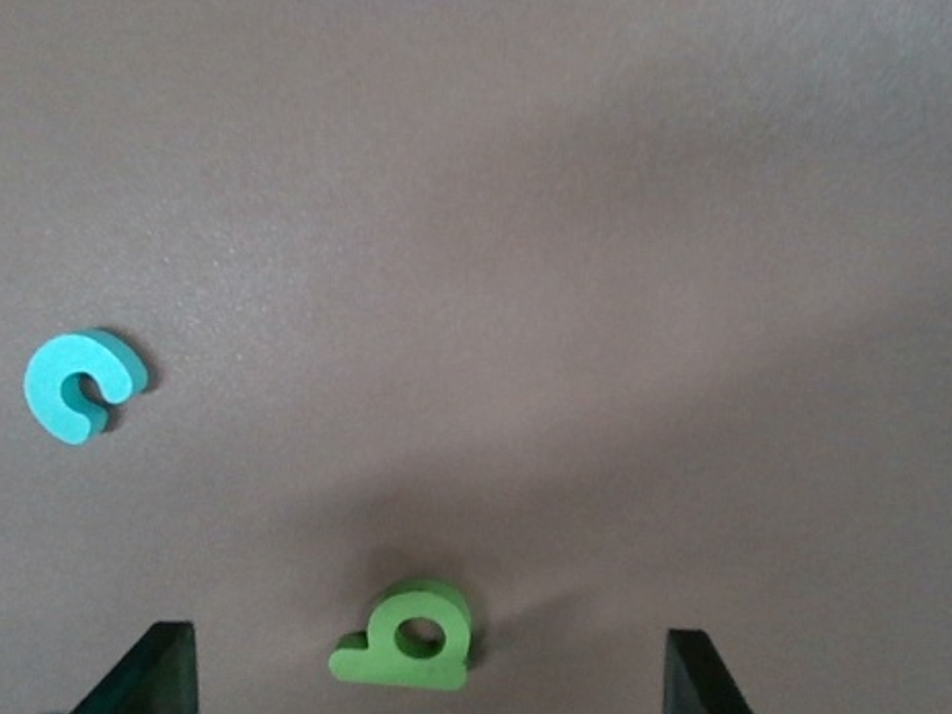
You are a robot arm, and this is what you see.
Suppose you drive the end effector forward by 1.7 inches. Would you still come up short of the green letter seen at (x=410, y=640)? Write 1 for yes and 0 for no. 0
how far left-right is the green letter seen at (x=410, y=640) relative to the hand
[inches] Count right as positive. -0.3
